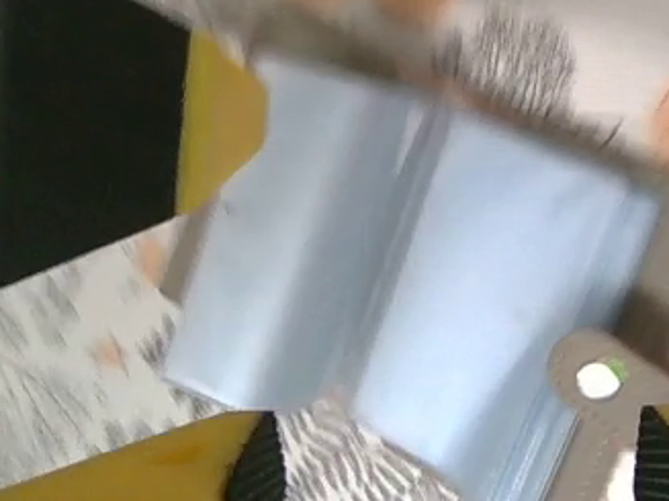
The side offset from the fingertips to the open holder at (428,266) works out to 0.7 centimetres left.
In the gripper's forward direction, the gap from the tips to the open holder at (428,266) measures 11.7 centimetres.
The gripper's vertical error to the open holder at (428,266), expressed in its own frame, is 5.4 centimetres down.
